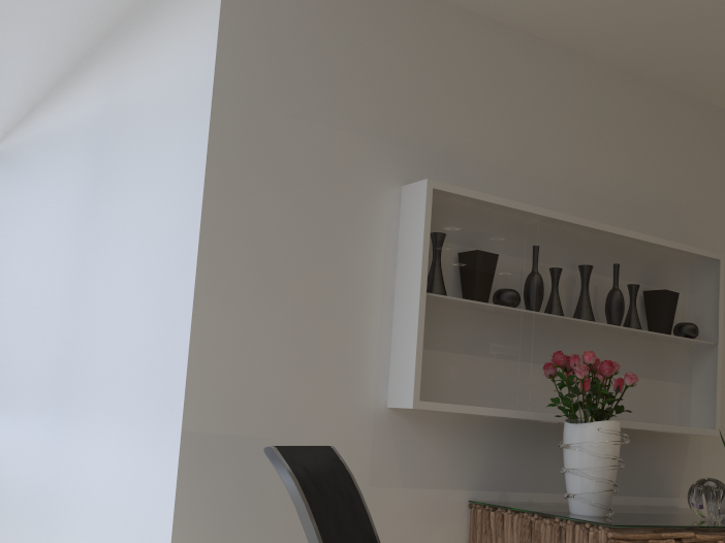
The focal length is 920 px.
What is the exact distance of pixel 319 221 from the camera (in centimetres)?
361

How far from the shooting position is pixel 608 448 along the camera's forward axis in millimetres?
3574

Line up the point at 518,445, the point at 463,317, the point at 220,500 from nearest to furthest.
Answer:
the point at 220,500, the point at 463,317, the point at 518,445

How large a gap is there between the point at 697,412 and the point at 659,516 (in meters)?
0.87

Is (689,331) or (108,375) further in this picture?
(689,331)

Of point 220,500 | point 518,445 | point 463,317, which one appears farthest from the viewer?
point 518,445

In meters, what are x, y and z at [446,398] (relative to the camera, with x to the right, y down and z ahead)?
(0.34, 0.51, 3.67)

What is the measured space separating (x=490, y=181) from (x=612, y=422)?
1.20 metres

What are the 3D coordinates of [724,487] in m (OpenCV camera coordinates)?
(1.51, 0.90, 3.87)

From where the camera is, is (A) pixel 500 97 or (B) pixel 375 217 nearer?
(B) pixel 375 217

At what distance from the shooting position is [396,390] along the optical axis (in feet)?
12.1

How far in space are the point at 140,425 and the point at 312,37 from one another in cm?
168

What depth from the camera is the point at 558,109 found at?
4.43 metres

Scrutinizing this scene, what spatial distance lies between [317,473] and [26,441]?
2657mm

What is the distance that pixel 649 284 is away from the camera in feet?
14.5

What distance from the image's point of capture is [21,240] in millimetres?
5626

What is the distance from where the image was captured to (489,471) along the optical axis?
13.1 ft

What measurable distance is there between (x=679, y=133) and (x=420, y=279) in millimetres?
2047

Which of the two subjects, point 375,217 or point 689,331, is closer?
point 375,217

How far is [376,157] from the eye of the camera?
380 centimetres

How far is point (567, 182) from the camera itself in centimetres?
442

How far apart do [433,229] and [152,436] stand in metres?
1.37

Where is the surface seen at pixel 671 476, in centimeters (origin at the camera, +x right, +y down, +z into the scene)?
(155, 103, 465)
